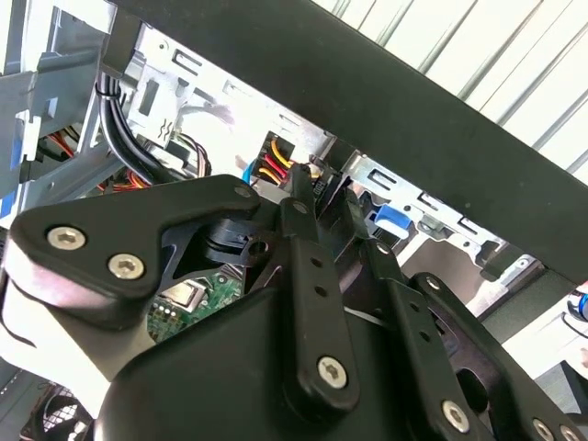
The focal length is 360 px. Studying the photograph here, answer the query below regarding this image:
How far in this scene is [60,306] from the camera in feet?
0.216

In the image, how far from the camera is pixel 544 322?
1.298 ft

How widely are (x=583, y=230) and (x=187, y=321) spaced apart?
389mm

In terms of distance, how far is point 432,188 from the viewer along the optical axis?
14.9cm

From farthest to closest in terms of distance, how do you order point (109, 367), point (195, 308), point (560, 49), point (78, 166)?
point (195, 308) → point (560, 49) → point (78, 166) → point (109, 367)

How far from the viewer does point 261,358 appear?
2.69 inches

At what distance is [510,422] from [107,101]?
206mm

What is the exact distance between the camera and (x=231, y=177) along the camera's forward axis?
0.376 ft

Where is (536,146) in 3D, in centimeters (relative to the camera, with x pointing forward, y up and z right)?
(30.8, 6.2, 20.8)

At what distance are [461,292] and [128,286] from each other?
181 mm

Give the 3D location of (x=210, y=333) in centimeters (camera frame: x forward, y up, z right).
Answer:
(6.8, -2.2, -1.6)

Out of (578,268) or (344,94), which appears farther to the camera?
(578,268)

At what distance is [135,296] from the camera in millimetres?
65

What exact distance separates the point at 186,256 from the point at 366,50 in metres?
0.093

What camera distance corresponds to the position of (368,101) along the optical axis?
0.443ft

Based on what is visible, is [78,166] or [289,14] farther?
[78,166]

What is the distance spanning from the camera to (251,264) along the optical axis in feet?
0.369

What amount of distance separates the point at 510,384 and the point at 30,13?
0.207 meters

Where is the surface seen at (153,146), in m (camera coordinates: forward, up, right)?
(0.330, 0.066, -0.127)

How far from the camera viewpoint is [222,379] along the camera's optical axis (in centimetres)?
6.1

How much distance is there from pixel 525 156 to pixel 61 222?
0.501ft

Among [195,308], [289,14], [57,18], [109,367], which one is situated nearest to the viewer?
[109,367]

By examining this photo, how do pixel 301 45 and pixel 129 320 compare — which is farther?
pixel 301 45
